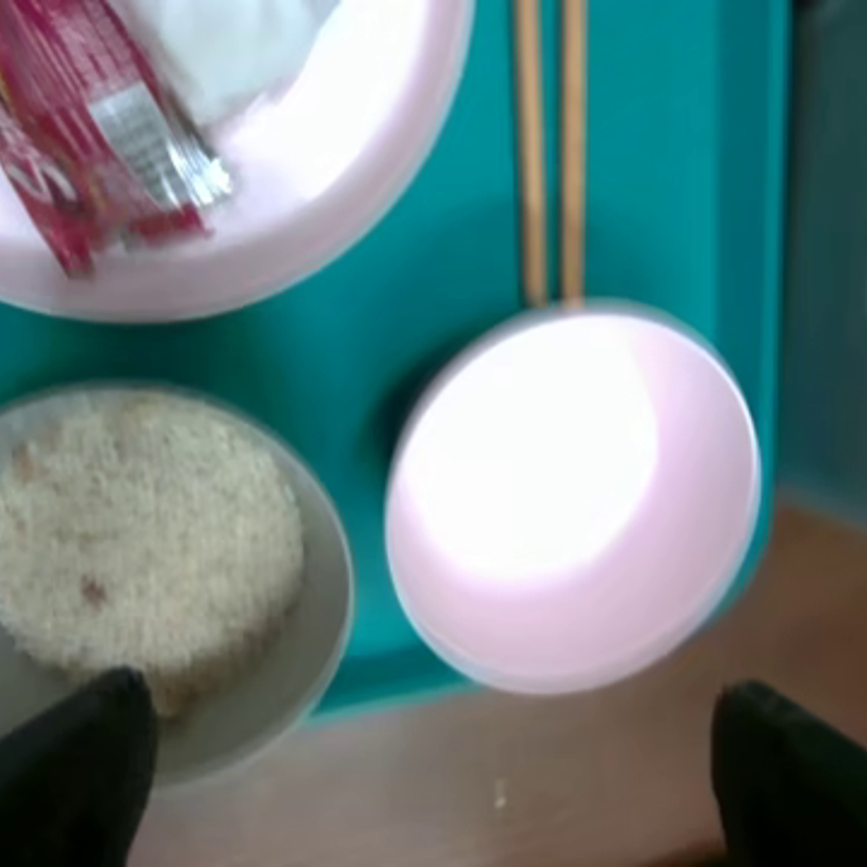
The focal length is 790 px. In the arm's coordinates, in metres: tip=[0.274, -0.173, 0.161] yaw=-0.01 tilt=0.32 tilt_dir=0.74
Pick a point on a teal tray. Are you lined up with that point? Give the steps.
Teal tray: pixel (321, 360)
Where the gripper would land: (314, 417)
Error right in the picture ~ 0.003 m
Error up in the picture ~ 0.018 m
Picture right, in the arm's axes = (cos(yaw), sin(yaw)) = (cos(-0.01), sin(-0.01)) = (1.000, -0.010)
Picture up, in the arm's axes = (-sin(yaw), cos(yaw)) = (0.010, 1.000)
Move = error right * picture right + error up * picture up = 0.003 * (1.000, -0.010) + 0.018 * (0.010, 1.000) = (0.003, 0.018) m
New position = tip + move = (0.274, -0.173) + (0.003, 0.018) = (0.277, -0.155) m
Length of the move = sqrt(0.003**2 + 0.018**2) = 0.018 m
Lined up (within 0.02 m)? 0.018 < 0.02, so yes
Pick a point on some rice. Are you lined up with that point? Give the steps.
Rice: pixel (138, 518)
Where the gripper would land: (314, 417)
Error right in the picture ~ -0.055 m
Error up in the picture ~ -0.027 m
Picture right, in the arm's axes = (cos(yaw), sin(yaw)) = (cos(-0.01), sin(-0.01)) = (1.000, -0.010)
Picture up, in the arm's axes = (-sin(yaw), cos(yaw)) = (0.010, 1.000)
Move = error right * picture right + error up * picture up = -0.055 * (1.000, -0.010) + (-0.027) * (0.010, 1.000) = (-0.055, -0.026) m
New position = tip + move = (0.274, -0.173) + (-0.055, -0.026) = (0.219, -0.199) m
Length of the move = sqrt((-0.055)**2 + (-0.026)**2) = 0.061 m
Lined up (within 0.02 m)? 0.061 >= 0.02, so no
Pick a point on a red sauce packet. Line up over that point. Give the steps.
Red sauce packet: pixel (111, 167)
Where the gripper would land: (314, 417)
Error right in the picture ~ -0.053 m
Error up in the picture ~ 0.074 m
Picture right, in the arm's axes = (cos(yaw), sin(yaw)) = (cos(-0.01), sin(-0.01)) = (1.000, -0.010)
Picture up, in the arm's axes = (-sin(yaw), cos(yaw)) = (0.010, 1.000)
Move = error right * picture right + error up * picture up = -0.053 * (1.000, -0.010) + 0.074 * (0.010, 1.000) = (-0.052, 0.075) m
New position = tip + move = (0.274, -0.173) + (-0.052, 0.075) = (0.222, -0.098) m
Length of the move = sqrt((-0.052)**2 + 0.075**2) = 0.091 m
Lined up to begin with (within 0.02 m)? 0.091 >= 0.02, so no
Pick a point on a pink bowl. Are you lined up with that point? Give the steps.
Pink bowl: pixel (576, 490)
Where the gripper would land: (314, 417)
Error right in the picture ~ 0.090 m
Error up in the picture ~ -0.029 m
Picture right, in the arm's axes = (cos(yaw), sin(yaw)) = (cos(-0.01), sin(-0.01)) = (1.000, -0.010)
Picture up, in the arm's axes = (-sin(yaw), cos(yaw)) = (0.010, 1.000)
Move = error right * picture right + error up * picture up = 0.090 * (1.000, -0.010) + (-0.029) * (0.010, 1.000) = (0.090, -0.030) m
New position = tip + move = (0.274, -0.173) + (0.090, -0.030) = (0.364, -0.203) m
Length of the move = sqrt(0.090**2 + (-0.030)**2) = 0.095 m
Lined up (within 0.02 m)? 0.095 >= 0.02, so no
